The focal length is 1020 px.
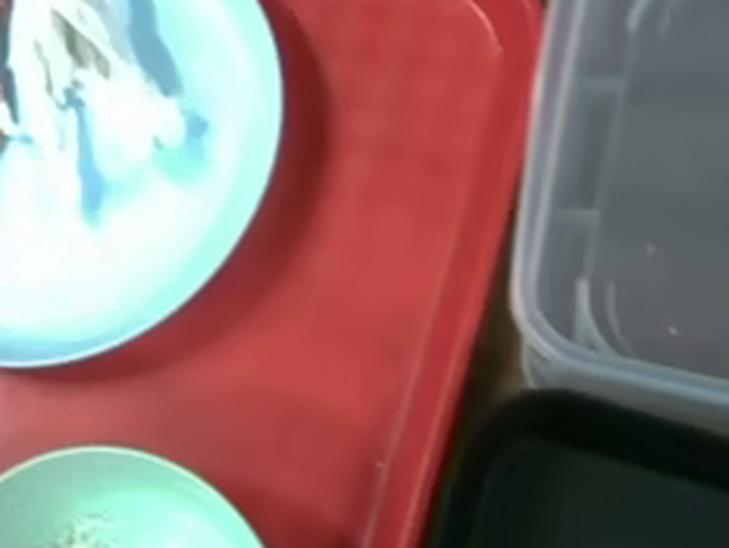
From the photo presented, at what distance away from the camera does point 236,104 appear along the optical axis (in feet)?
1.210

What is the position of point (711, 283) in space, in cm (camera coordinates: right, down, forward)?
(10.4, 0.3, 35.0)

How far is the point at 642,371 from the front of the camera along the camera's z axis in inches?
9.77

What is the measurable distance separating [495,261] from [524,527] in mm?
84

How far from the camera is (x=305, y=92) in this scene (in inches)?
14.96

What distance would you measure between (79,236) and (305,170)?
0.086 metres

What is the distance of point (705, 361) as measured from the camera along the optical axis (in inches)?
13.55

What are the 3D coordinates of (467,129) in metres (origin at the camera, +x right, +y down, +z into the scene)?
(0.033, -0.050, 0.372)

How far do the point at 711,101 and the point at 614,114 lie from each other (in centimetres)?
2.9

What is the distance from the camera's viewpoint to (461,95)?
0.375 meters

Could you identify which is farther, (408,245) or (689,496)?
(408,245)

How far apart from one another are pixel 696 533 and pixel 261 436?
134 mm

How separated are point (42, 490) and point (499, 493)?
0.478 ft

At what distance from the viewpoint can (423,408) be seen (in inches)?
13.58

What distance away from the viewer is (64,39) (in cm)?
37.0

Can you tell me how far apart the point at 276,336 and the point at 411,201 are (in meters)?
0.066

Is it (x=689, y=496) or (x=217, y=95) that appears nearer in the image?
(x=689, y=496)

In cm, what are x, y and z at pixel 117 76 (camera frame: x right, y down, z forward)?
(-9.3, -7.5, 37.3)

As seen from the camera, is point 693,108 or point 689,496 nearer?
point 689,496

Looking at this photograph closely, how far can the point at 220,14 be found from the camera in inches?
14.82

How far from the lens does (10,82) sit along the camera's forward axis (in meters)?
0.382
